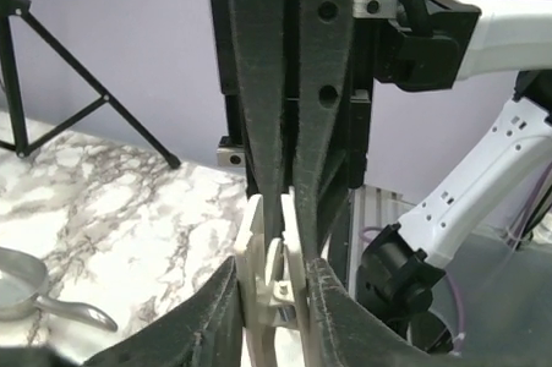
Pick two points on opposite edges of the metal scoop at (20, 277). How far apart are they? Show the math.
Real size ≈ 7.8 cm
Edge pixels: (10, 319), (26, 253)
Apparent size = √((26 - 10)² + (319 - 253)²) = 68 px
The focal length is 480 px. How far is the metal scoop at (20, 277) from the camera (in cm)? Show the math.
Depth = focal length × real size / apparent size = 480 × 7.8 / 68 = 55.1 cm
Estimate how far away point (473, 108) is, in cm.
76.3
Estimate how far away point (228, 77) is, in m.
0.219
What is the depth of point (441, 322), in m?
0.663
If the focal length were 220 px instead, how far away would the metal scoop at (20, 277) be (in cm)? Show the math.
Depth = focal length × real size / apparent size = 220 × 7.8 / 68 = 25.2 cm
